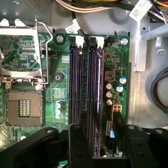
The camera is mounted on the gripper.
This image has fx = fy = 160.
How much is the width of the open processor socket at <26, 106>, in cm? about 4.1cm
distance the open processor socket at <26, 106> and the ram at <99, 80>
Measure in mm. about 89mm
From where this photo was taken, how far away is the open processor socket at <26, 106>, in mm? about 179mm
